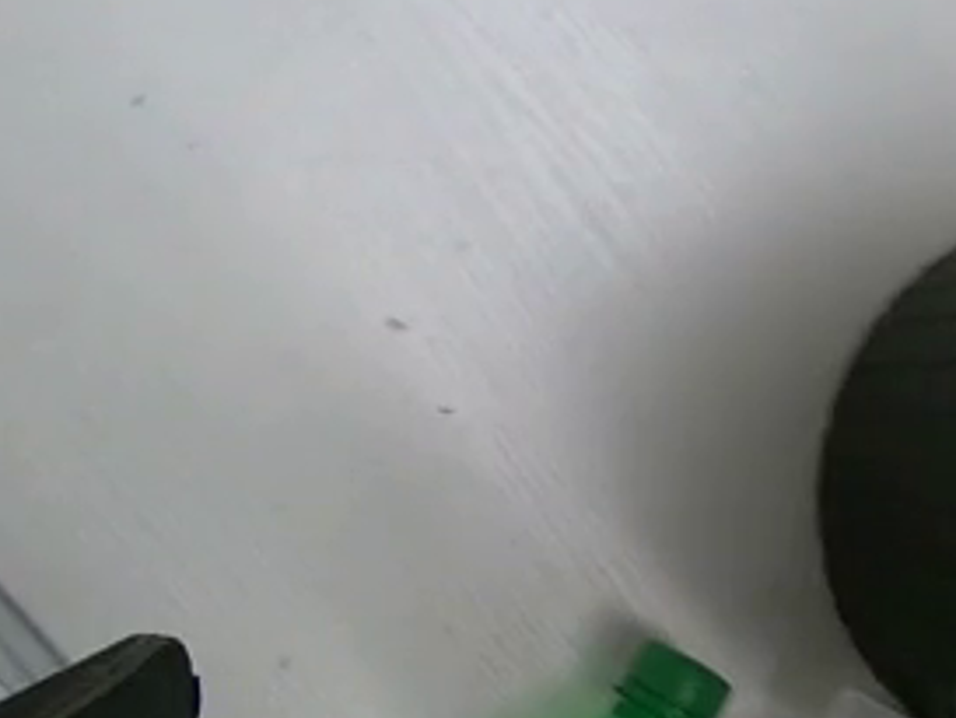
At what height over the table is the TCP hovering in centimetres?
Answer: 26.6 centimetres
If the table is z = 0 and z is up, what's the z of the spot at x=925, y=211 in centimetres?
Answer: 0.0 centimetres
